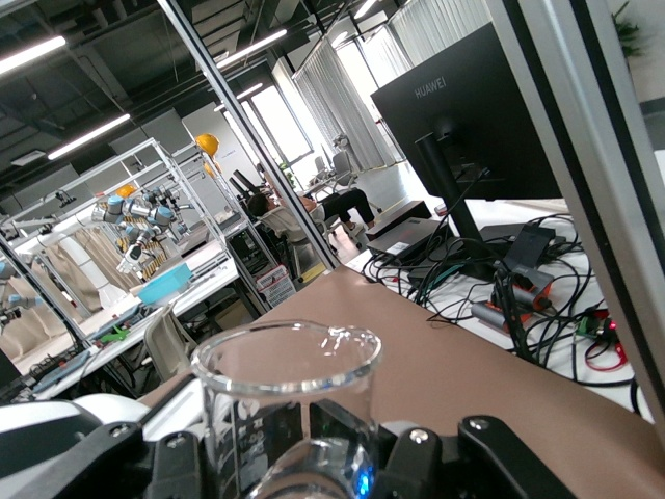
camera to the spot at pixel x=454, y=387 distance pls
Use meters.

0.621

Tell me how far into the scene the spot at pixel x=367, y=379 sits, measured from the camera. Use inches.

4.3

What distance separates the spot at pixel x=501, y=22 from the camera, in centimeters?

23.2

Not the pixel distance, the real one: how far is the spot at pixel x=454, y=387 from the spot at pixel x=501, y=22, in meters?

0.527

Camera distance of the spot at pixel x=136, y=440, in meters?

0.102

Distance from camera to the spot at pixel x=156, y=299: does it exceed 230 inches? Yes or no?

no

